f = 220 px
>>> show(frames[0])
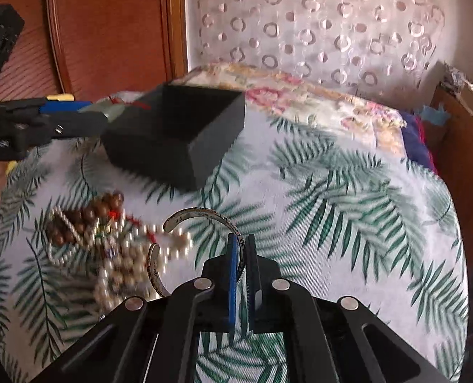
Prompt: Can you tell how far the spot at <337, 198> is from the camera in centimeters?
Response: 20.4 cm, roughly.

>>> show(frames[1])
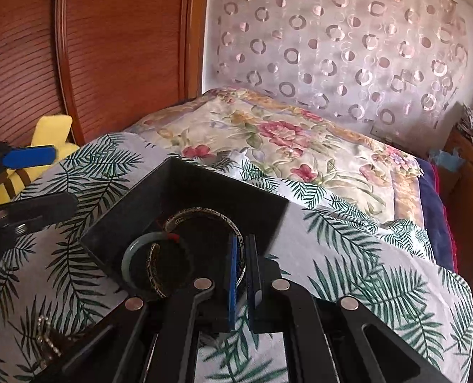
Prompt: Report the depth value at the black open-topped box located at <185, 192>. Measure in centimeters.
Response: Roughly 22.3 cm.

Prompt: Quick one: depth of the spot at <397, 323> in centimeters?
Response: That's 14.4 cm.

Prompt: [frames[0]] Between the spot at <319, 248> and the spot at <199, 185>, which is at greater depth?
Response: The spot at <199, 185> is further.

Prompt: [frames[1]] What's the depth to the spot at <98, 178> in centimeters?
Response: Roughly 27.0 cm from the viewpoint.

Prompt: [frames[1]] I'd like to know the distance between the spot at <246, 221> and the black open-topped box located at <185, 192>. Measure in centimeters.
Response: Just about 7.1 cm.

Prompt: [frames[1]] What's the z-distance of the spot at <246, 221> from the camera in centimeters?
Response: It's about 20.3 cm away.

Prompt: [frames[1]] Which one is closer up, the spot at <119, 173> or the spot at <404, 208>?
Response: The spot at <119, 173> is nearer the lens.

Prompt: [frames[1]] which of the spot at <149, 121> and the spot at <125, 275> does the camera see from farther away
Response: The spot at <149, 121> is the farther one.

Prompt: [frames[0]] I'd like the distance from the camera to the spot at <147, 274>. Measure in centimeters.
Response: I'd say 14.2 cm.

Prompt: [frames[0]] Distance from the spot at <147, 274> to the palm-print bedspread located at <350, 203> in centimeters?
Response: Approximately 19.3 cm.

